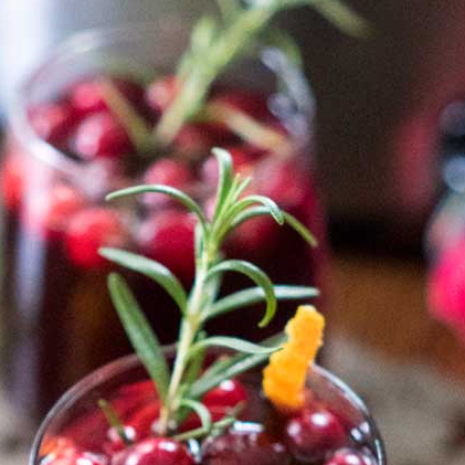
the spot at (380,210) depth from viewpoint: 70 cm
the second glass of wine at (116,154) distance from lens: 57 cm
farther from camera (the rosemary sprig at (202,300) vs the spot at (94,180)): The spot at (94,180)
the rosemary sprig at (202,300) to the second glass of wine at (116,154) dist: 11 cm
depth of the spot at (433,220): 70 cm
